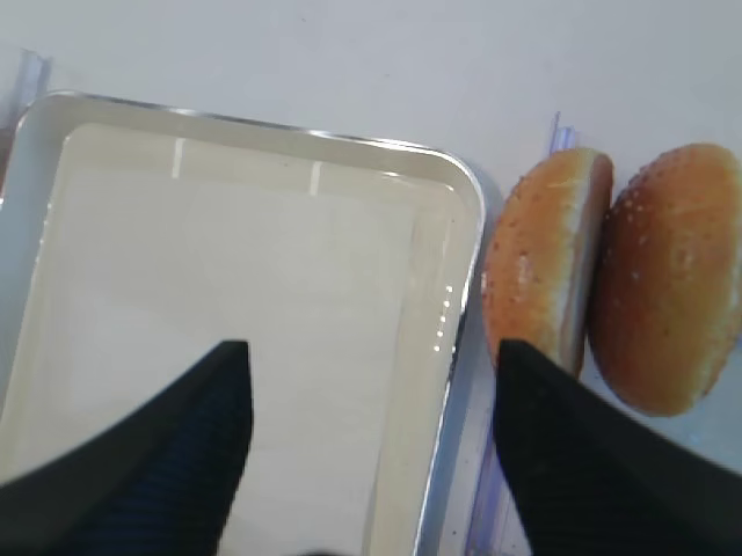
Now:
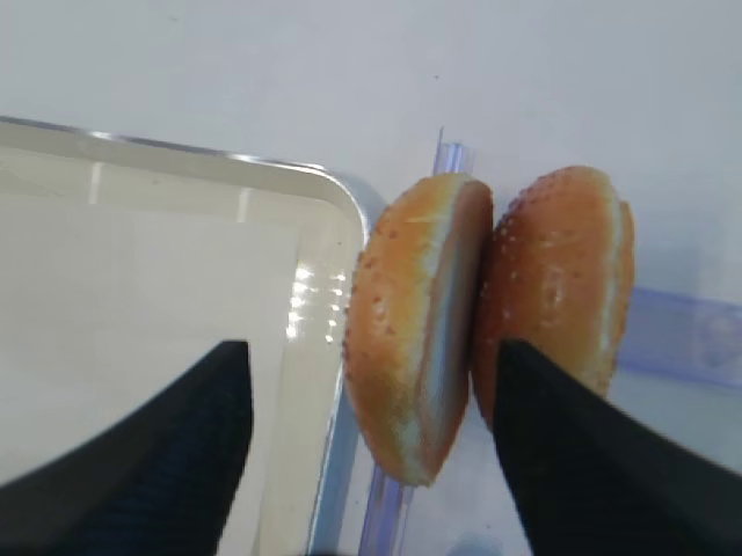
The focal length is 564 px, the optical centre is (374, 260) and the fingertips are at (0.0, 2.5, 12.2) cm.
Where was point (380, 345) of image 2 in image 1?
[527, 292]
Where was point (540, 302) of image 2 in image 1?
[671, 263]
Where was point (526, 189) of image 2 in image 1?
[648, 165]
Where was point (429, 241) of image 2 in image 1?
[570, 203]
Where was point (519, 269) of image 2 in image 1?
[649, 234]
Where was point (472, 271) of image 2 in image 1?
[598, 238]
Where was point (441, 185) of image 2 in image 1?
[576, 156]
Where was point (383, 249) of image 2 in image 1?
[525, 211]
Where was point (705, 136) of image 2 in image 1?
out of view
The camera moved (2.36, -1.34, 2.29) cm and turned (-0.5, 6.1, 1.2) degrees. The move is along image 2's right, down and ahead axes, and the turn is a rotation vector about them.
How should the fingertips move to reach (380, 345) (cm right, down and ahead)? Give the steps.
Match in image 1: (527, 292)
Lens distortion: small
Corrected for the turn = (527, 292) rotated by (0.5, -6.1, -1.2) degrees = (465, 284)
Shift in x = 465 - 380 = 85 px
Pixels from centre = 465 - 374 = 91 px
Depth = (focal length * move right - pixels from centre * move ahead) / shift = (564 * 2.36 - 91 * 2.29) / 85 = (1331.04 - 208.39) / 85 = 1122.65 / 85 = 13.2 cm
Right of the camera = (x - centre x) * depth / focal length = (380 - 374) * 13.2 / 564 = 0.1 cm
Down from the camera = (y - centre y) * depth / focal length = (345 - 260) * 13.2 / 564 = 2.0 cm
Offset = (right, down, depth) - fingertips = (0.1, 2.0, 13.2) - (0.0, 2.5, 12.2) = (0.1, -0.5, 1.0) cm
Would the fingertips close on that exact spot? maybe
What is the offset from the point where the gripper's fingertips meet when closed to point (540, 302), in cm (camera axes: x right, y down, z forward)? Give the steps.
Match in image 1: (671, 263)
Lens distortion: small
Corrected for the turn = (671, 263) rotated by (0.5, -6.1, -1.2) degrees = (598, 253)
Shift in x = 598 - 540 = 58 px
Pixels from centre = 598 - 374 = 224 px
Depth = (focal length * move right - pixels from centre * move ahead) / shift = (564 * 2.36 - 224 * 2.29) / 58 = (1331.04 - 512.96) / 58 = 818.08 / 58 = 14.1 cm
Right of the camera = (x - centre x) * depth / focal length = (540 - 374) * 14.1 / 564 = 4.1 cm
Down from the camera = (y - centre y) * depth / focal length = (302 - 260) * 14.1 / 564 = 1.0 cm
Offset = (right, down, depth) - fingertips = (4.1, 1.0, 14.1) - (0.0, 2.5, 12.2) = (4.1, -1.5, 1.9) cm
Would the fingertips close on that exact spot? no
